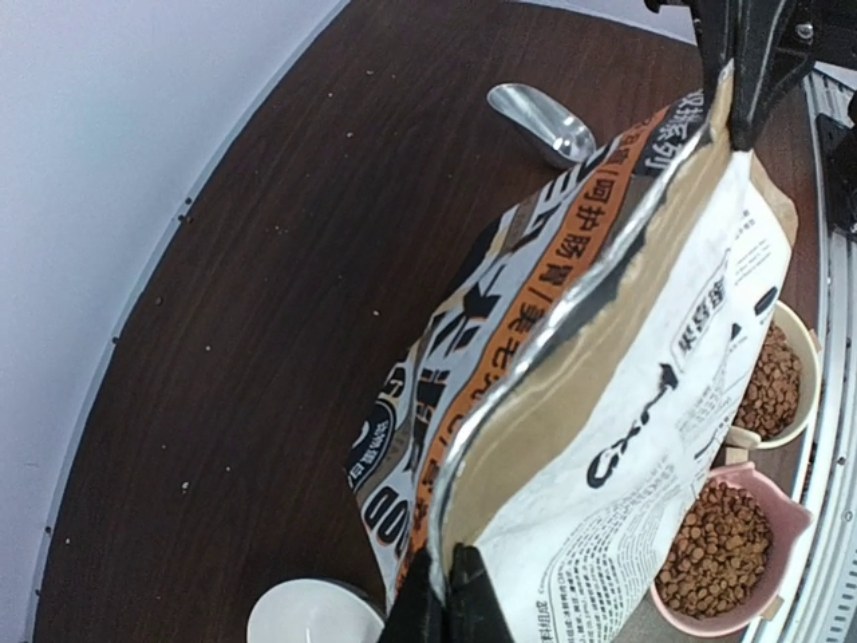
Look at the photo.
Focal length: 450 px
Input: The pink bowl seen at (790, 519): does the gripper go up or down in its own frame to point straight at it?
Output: Down.
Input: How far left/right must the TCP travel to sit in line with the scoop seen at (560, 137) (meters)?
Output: 0.109 m right.
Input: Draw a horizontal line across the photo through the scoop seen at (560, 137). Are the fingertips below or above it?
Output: Below.
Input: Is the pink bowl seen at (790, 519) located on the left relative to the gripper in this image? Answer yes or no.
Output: No.
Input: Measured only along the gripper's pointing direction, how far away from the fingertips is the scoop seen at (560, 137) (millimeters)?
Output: 371 mm.
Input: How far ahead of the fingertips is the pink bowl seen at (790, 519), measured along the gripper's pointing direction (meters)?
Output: 0.107 m.
